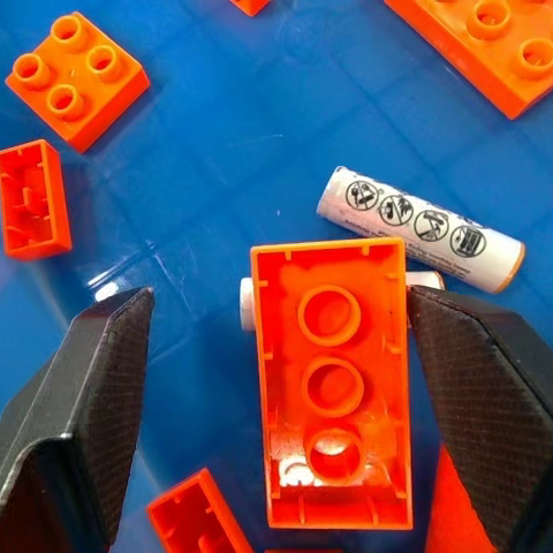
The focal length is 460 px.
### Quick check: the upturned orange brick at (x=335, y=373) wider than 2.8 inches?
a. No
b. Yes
a

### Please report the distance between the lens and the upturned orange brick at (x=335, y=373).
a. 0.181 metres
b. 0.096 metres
b

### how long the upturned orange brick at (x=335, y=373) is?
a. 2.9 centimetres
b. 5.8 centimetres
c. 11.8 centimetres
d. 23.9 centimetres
b

